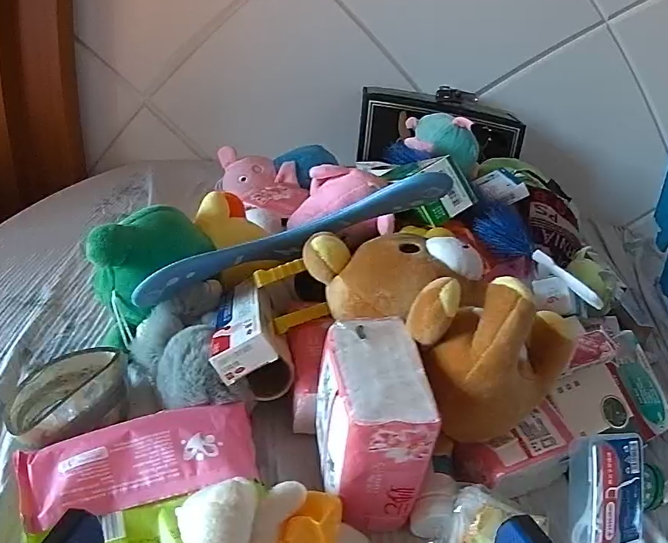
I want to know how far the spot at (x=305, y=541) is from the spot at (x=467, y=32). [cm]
Approx. 87.5cm
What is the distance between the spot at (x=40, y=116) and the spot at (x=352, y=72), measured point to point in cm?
Approx. 61.4cm
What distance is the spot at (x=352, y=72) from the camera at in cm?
Approx. 85.3cm
